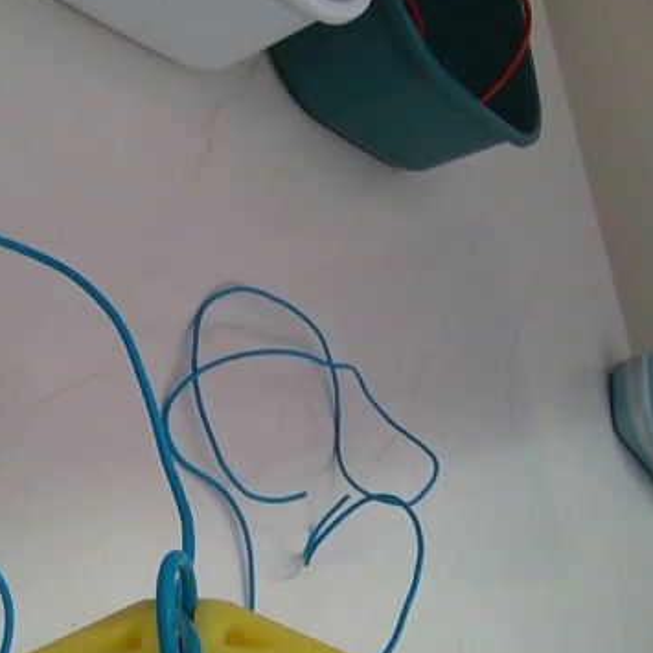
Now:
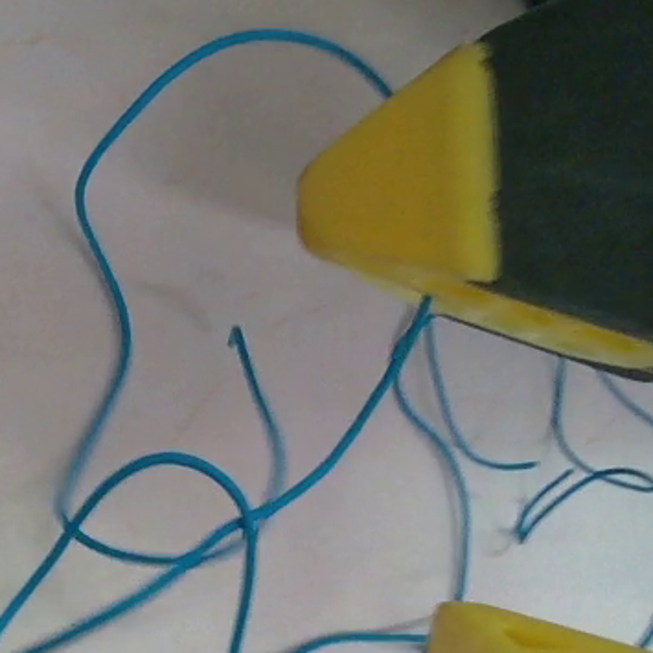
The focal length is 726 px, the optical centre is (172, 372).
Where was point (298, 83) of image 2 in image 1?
[44, 183]
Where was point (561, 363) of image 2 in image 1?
[336, 395]
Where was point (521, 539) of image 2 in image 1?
[306, 563]
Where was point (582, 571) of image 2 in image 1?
[374, 579]
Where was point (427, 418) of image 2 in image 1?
[204, 467]
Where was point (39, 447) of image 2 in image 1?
out of view
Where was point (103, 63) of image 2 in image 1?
out of view
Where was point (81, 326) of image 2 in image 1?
out of view
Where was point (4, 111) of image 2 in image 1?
out of view
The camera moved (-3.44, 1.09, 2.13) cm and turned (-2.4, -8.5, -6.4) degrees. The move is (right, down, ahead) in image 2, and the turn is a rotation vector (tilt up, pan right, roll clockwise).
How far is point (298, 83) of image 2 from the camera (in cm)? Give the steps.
Match in image 1: (44, 183)
Lens distortion: small
Corrected for the turn = (44, 183) rotated by (2.4, 8.5, 6.4) degrees = (175, 146)
Disparity in x = 175 - 298 = -123 px
Pixels from centre = 175 - 172 = 3 px
Depth = (focal length × move right - pixels from centre × move ahead) / disparity = (726 × (-3.44) - 3 × 2.13) / (-123) = (-2497.44 - 6.39) / (-123) = -2503.83 / (-123) = 20.4 cm
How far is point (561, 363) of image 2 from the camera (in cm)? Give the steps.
Match in image 1: (336, 395)
Lens distortion: small
Corrected for the turn = (336, 395) rotated by (2.4, 8.5, 6.4) degrees = (451, 390)
Disparity in x = 451 - 561 = -110 px
Pixels from centre = 451 - 172 = 279 px
Depth = (focal length × move right - pixels from centre × move ahead) / disparity = (726 × (-3.44) - 279 × 2.13) / (-110) = (-2497.44 - 594.27) / (-110) = -3091.71 / (-110) = 28.1 cm
